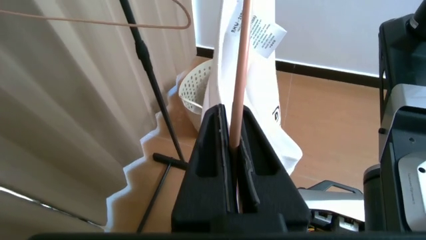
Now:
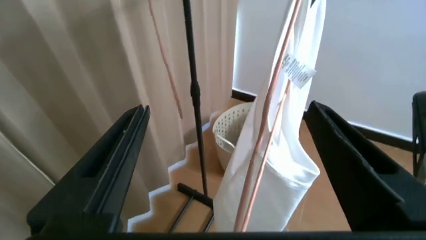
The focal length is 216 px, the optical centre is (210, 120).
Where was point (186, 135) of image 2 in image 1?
[153, 103]
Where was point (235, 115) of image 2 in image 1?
[202, 74]
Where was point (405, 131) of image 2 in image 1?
[369, 67]
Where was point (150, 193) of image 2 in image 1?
[124, 168]
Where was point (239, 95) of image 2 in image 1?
[205, 51]
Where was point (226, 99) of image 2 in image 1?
[191, 57]
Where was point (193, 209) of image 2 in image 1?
[171, 175]
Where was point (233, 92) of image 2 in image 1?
[198, 49]
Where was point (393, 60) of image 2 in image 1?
out of view
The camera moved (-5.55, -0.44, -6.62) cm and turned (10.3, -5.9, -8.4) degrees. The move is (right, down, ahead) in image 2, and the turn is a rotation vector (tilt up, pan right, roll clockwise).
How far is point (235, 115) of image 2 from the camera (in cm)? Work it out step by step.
Same point in image 1: (202, 74)
Lens distortion: small
With the camera's turn undone = (202, 74) rotated by (-10.3, 5.9, 8.4) degrees = (228, 114)
Disparity in x = 228 - 235 = -7 px, too small to triangulate
Depth ≈ 144.9 cm
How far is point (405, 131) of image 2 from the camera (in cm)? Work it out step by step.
Same point in image 1: (369, 67)
Lens distortion: small
With the camera's turn undone = (369, 67) rotated by (-10.3, 5.9, 8.4) degrees = (406, 131)
Disparity in x = 406 - 405 = 1 px, too small to triangulate
Depth ≈ 139.6 cm
